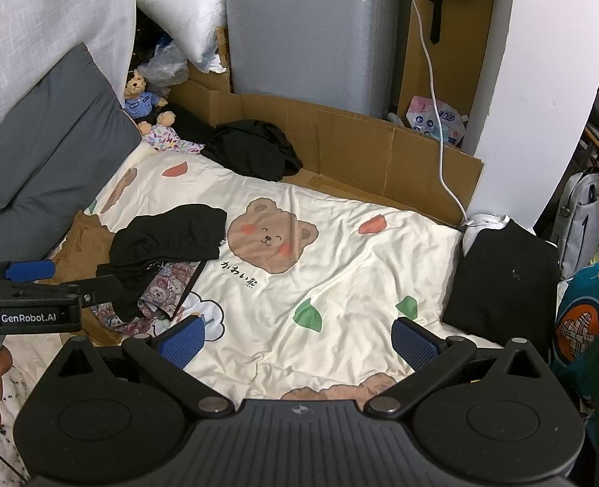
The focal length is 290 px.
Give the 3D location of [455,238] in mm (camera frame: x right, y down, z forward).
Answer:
(384, -14, 649)

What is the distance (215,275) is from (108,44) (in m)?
0.871

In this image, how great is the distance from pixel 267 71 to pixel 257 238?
0.510 m

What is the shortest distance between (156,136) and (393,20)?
0.851 m

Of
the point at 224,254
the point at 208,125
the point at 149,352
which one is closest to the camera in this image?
the point at 149,352

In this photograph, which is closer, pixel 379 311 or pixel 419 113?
pixel 379 311

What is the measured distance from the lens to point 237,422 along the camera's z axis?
0.049m

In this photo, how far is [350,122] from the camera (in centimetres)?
69.4

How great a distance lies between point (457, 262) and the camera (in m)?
0.606

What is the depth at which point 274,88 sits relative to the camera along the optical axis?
79.7cm

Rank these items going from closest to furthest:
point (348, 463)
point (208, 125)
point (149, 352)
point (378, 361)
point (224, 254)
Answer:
point (348, 463) < point (149, 352) < point (378, 361) < point (224, 254) < point (208, 125)

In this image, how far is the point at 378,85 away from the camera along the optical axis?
0.768m

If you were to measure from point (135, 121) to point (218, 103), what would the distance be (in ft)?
1.018

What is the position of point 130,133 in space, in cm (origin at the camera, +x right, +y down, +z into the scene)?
(-53.4, -35.2, 77.0)

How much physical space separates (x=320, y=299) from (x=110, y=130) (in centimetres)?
77.9

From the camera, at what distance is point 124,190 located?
0.763m

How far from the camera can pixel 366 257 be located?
0.630m

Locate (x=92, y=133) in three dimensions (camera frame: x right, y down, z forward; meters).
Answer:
(-0.611, -0.329, 0.657)

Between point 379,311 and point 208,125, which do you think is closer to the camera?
point 379,311

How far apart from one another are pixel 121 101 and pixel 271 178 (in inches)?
23.68

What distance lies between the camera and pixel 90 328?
19.21 inches

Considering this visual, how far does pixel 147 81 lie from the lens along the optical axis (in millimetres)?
816

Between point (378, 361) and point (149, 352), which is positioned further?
point (378, 361)
